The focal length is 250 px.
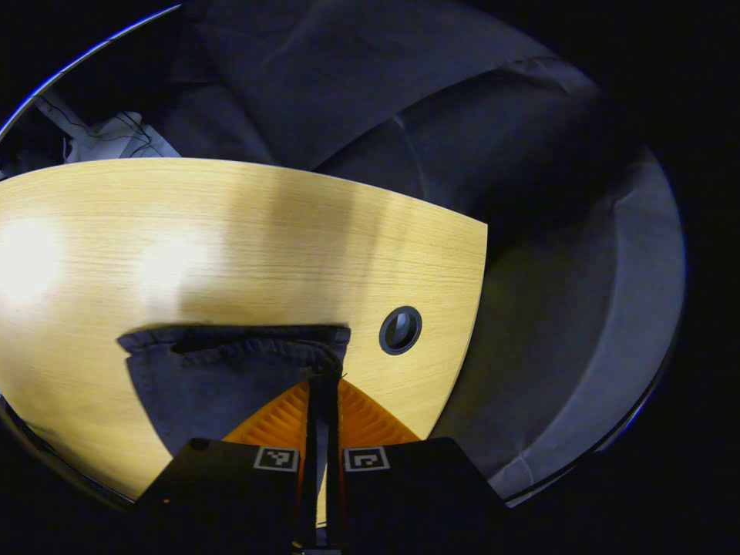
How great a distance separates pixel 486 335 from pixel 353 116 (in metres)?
0.50

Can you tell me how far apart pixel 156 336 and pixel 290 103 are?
0.56 meters

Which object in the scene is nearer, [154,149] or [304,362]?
[304,362]

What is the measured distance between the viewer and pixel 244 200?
0.15 metres

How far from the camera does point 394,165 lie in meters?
0.50

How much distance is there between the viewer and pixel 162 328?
0.398 feet

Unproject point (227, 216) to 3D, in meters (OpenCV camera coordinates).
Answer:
(-0.095, -0.049, 0.143)

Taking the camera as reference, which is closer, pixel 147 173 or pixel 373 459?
pixel 373 459

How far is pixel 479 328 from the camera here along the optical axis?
30.8 cm

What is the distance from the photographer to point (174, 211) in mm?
121

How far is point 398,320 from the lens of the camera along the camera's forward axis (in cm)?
24.1

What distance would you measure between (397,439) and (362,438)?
14mm

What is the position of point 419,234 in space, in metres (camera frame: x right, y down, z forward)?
(0.050, -0.047, 0.235)

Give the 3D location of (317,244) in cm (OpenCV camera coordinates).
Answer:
(-3.9, -2.8, 18.1)

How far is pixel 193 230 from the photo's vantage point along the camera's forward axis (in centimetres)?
13.1

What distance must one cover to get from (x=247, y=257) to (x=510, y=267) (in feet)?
0.94

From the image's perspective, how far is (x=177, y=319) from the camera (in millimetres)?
133

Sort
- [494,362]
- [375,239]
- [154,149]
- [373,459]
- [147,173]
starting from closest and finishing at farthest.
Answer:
[373,459] < [147,173] < [375,239] < [494,362] < [154,149]

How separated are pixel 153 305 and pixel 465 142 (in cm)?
45.6

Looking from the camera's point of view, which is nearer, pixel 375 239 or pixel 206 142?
pixel 375 239

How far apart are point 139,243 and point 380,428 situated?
191 mm

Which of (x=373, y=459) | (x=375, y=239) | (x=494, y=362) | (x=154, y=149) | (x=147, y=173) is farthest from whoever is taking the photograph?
(x=154, y=149)

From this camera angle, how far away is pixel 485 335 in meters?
0.30
